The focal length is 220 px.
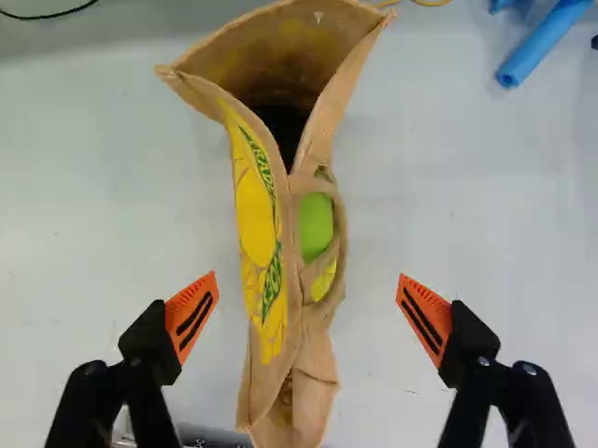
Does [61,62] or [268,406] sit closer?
[268,406]

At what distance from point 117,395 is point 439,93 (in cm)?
69.4

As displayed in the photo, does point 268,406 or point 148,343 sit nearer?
point 148,343

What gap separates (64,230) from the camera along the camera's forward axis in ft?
1.594

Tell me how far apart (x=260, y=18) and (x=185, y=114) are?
363 mm

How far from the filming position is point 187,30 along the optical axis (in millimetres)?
465

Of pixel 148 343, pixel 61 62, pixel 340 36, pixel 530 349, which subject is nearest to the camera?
pixel 148 343

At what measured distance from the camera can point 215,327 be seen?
0.524m

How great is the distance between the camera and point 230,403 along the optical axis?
0.543m

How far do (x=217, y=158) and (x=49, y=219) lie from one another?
399 millimetres

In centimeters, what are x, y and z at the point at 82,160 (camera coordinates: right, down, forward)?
(-48.3, -15.6, 47.6)

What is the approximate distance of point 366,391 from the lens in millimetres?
564

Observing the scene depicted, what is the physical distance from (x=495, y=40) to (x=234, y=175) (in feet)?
2.255

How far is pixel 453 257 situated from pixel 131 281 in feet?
2.502

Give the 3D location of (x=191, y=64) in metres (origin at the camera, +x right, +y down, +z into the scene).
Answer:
(-0.103, -0.151, 0.200)

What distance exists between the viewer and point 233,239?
0.508 metres

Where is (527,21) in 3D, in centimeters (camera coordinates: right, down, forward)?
(54.0, -51.3, 50.3)

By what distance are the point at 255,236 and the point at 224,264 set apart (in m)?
0.184

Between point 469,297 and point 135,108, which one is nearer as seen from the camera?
point 135,108

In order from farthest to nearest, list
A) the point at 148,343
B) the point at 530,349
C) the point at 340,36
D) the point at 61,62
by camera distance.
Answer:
the point at 530,349
the point at 61,62
the point at 340,36
the point at 148,343

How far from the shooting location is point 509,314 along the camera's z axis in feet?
1.862

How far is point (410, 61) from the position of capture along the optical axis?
0.497m

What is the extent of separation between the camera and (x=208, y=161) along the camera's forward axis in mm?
491
